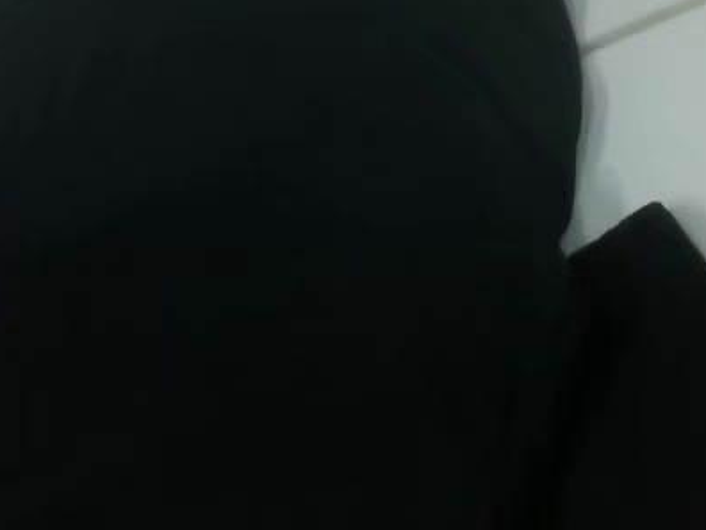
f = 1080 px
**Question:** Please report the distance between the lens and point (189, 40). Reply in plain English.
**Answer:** In this image, the depth of point (189, 40) is roughly 52.3 cm.

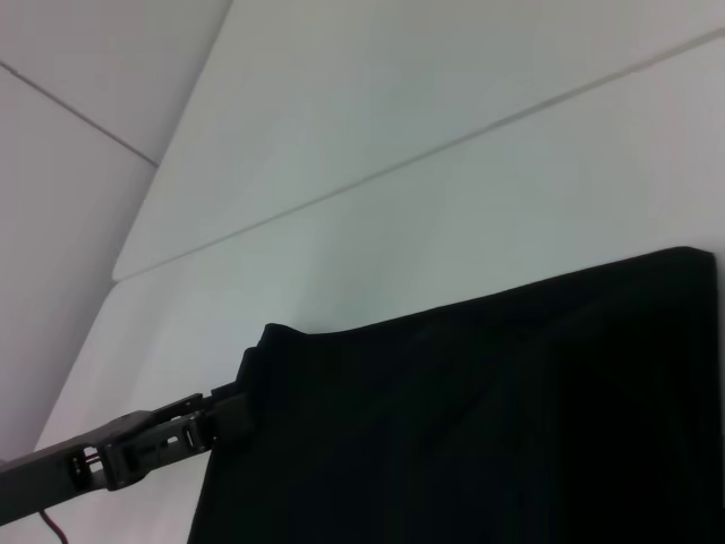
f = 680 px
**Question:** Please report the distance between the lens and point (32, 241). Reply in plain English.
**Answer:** In this image, the depth of point (32, 241) is roughly 79.9 cm.

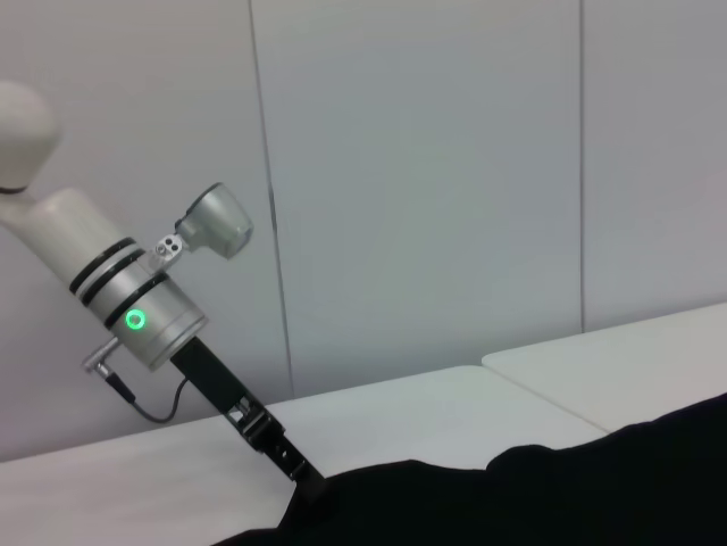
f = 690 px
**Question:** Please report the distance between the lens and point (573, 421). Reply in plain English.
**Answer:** In this image, the depth of point (573, 421) is roughly 65.2 cm.

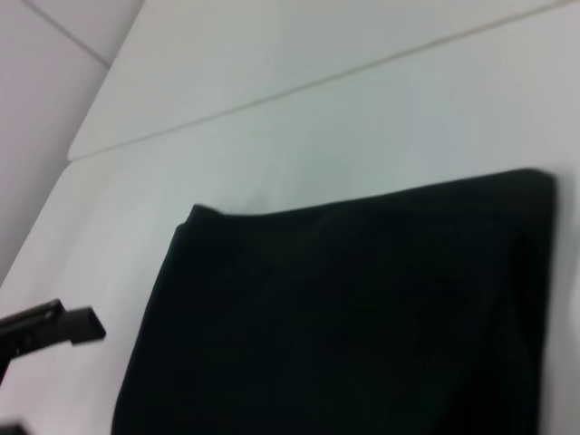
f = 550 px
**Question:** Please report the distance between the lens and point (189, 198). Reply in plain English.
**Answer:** In this image, the depth of point (189, 198) is roughly 49.8 cm.

